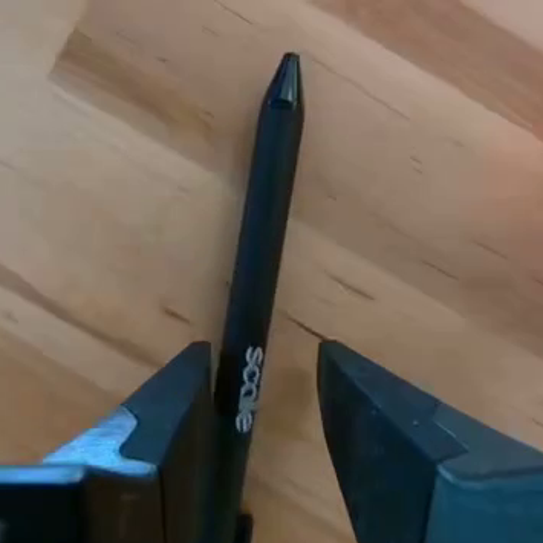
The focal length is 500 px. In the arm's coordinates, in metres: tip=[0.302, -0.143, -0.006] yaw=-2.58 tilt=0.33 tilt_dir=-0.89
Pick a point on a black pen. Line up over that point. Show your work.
Black pen: pixel (280, 115)
Going straight down, the gripper lands at: (271, 360)
Offset right in the picture ≈ 0.001 m
Offset up in the picture ≈ 0.051 m
Picture right, in the arm's axes = (cos(yaw), sin(yaw)) = (cos(-2.58), sin(-2.58)) = (-0.846, -0.533)
Picture up, in the arm's axes = (-sin(yaw), cos(yaw)) = (0.533, -0.846)
Move = offset right * picture right + offset up * picture up = 0.001 * (-0.846, -0.533) + 0.051 * (0.533, -0.846) = (0.026, -0.044) m
Goal = tip + move = (0.302, -0.143) + (0.026, -0.044) = (0.328, -0.187) m
Distance to move = sqrt(0.026^2 + (-0.044)^2) = 0.051 m
Lined up before moving (within 0.02 m)? 0.051 >= 0.02, so no
